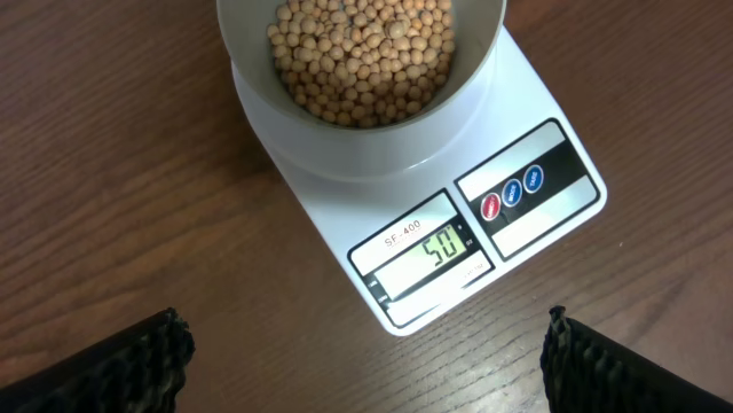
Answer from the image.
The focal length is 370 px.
[request] I'd like the distance from the camera to the spot at (1,185). Report lengths in metres. A rough figure will do.
[reply] 0.25
[request] depth from camera for the scale at (550,224)
Report lengths in metres. A rough figure will do.
[reply] 0.21
[request] What's the length of the vector from the spot at (633,220) to the spot at (283,232) in metres? A rough figure will do.
[reply] 0.22
[request] How far back from the lens is the spot at (70,334) in metres? A rough figure will do.
[reply] 0.24
[request] Does the camera see the spot at (364,51) from a shorter distance than the spot at (633,220)?
[reply] yes
[request] Depth to the spot at (283,232), please. Report lengths in metres. A rough figure will do.
[reply] 0.24
